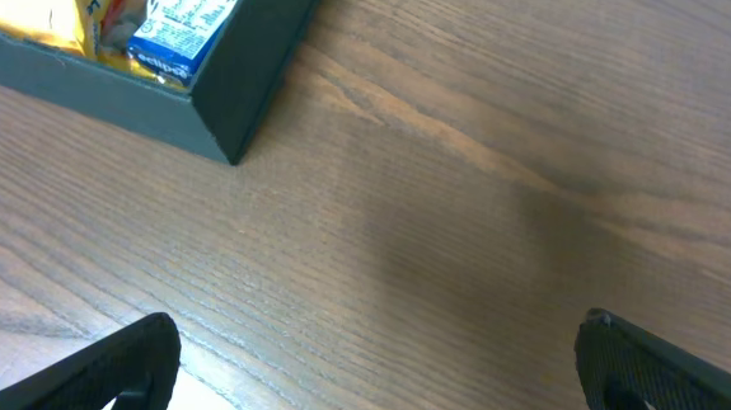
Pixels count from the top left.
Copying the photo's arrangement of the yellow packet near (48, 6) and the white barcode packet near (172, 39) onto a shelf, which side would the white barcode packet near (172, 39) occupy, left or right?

right

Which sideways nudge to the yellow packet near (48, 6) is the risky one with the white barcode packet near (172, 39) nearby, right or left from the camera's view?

right

